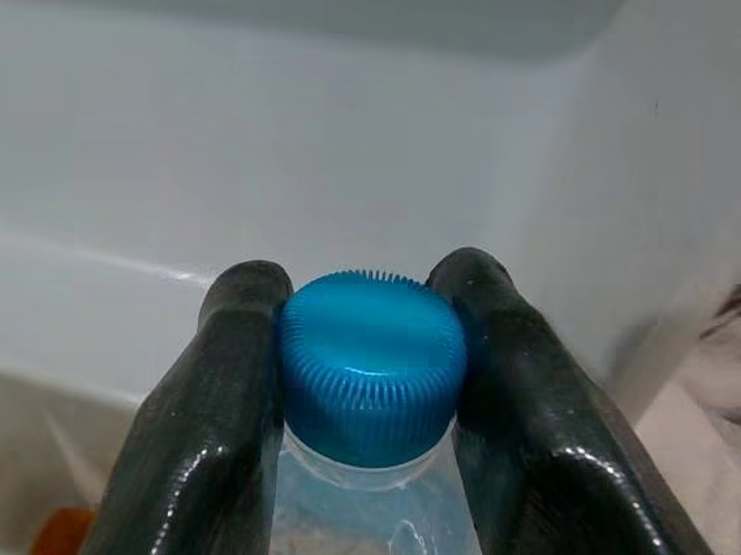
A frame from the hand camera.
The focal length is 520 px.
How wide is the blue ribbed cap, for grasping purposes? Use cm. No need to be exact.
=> 3
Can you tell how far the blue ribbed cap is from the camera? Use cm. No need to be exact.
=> 8
